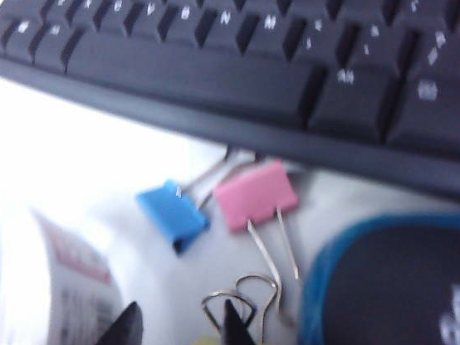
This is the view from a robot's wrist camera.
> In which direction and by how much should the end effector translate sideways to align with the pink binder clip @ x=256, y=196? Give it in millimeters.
20 mm to the right.
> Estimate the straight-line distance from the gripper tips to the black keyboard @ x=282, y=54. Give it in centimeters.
9.1 cm.
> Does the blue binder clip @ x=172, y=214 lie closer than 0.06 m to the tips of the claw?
Yes.
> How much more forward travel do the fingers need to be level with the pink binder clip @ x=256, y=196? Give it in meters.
0.040 m.
